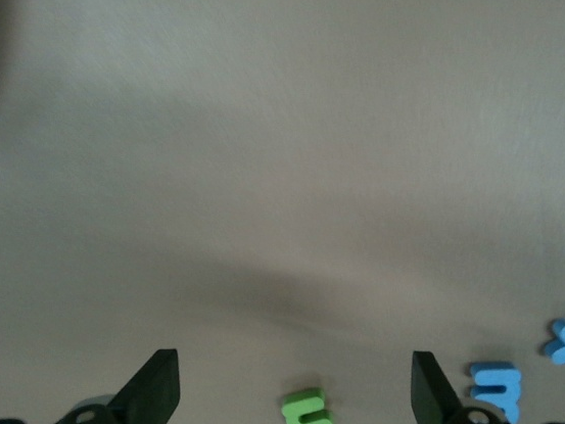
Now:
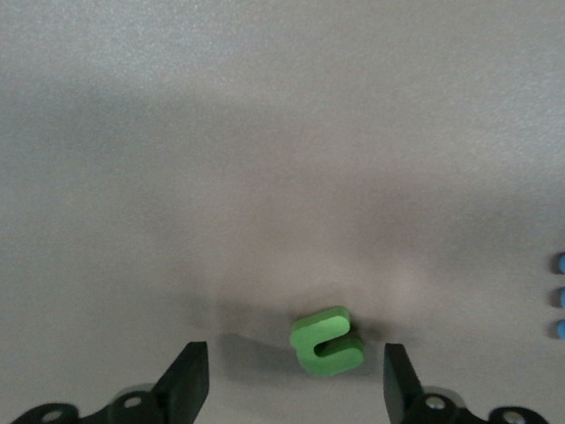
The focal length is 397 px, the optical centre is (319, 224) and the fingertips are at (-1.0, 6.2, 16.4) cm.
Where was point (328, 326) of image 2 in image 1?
[309, 403]
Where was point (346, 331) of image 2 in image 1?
[322, 407]
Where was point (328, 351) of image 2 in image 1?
[308, 420]
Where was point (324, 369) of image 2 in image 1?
out of view
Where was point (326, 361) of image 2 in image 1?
out of view
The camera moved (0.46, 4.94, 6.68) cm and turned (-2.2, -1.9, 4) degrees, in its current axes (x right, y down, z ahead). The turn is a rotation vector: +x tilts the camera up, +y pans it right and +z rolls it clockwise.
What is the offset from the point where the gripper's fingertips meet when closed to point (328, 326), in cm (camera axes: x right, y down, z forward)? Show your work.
Match in image 1: (309, 403)
Lens distortion: small
Corrected for the turn = (309, 403) rotated by (2.2, 1.9, -4) degrees = (334, 385)
Parallax in y = 385 - 326 = 59 px
Pixels from centre = 385 - 224 = 161 px
Depth = (focal length * move down - pixels from centre * move ahead) / parallax = (397 * 4.94 - 161 * 6.68) / 59 = (1961.18 - 1075.48) / 59 = 885.7 / 59 = 15.0 cm
Right of the camera = (x - centre x) * depth / focal length = (328 - 319) * 15.0 / 397 = 0.3 cm
Down from the camera = (y - centre y) * depth / focal length = (326 - 224) * 15.0 / 397 = 3.9 cm
Offset = (right, down, depth) - fingertips = (0.3, 3.9, 15.0) - (-1.0, 6.2, 16.4) = (1.3, -2.3, -1.4) cm
Would closing now pinch that exact spot? no
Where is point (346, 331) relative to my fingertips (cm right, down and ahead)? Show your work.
Match in image 1: (322, 407)
Lens distortion: small
Corrected for the turn = (322, 407) rotated by (2.2, 1.9, -4) degrees = (347, 388)
Parallax in y = 388 - 331 = 57 px
Pixels from centre = 388 - 224 = 164 px
Depth = (focal length * move down - pixels from centre * move ahead) / parallax = (397 * 4.94 - 164 * 6.68) / 57 = (1961.18 - 1095.52) / 57 = 865.66 / 57 = 15.2 cm
Right of the camera = (x - centre x) * depth / focal length = (346 - 319) * 15.2 / 397 = 1.0 cm
Down from the camera = (y - centre y) * depth / focal length = (331 - 224) * 15.2 / 397 = 4.1 cm
Offset = (right, down, depth) - fingertips = (1.0, 4.1, 15.2) - (-1.0, 6.2, 16.4) = (2.0, -2.1, -1.2) cm
Would closing now pinch that exact spot? no
